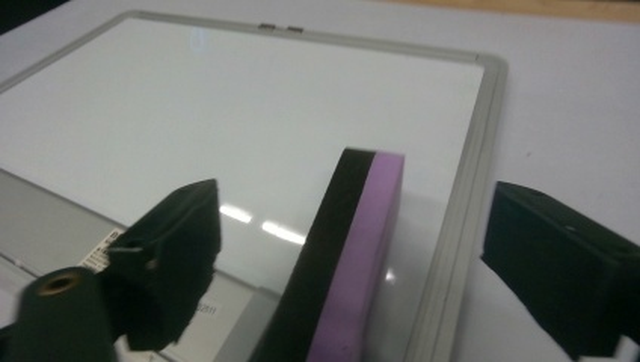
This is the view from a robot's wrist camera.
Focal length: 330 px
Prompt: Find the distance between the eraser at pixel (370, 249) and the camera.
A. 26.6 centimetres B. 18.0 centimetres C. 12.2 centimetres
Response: C. 12.2 centimetres

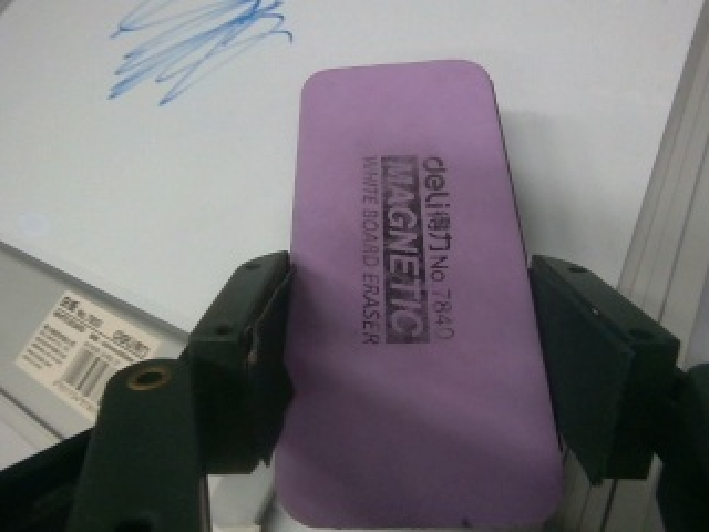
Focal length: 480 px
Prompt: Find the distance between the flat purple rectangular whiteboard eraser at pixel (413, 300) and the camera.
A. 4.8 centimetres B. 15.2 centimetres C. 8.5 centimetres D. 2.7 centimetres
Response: C. 8.5 centimetres

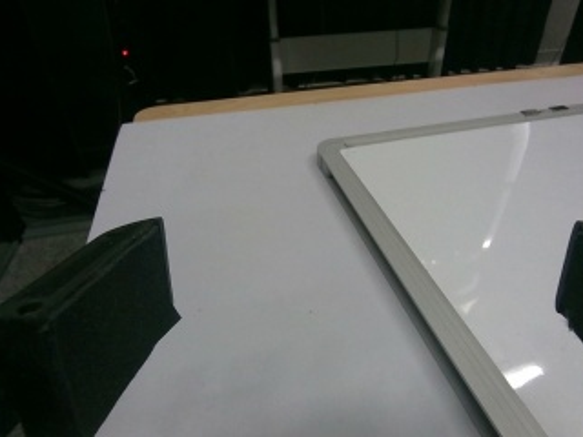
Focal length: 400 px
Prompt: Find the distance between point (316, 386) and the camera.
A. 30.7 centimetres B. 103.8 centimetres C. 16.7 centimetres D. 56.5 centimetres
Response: C. 16.7 centimetres

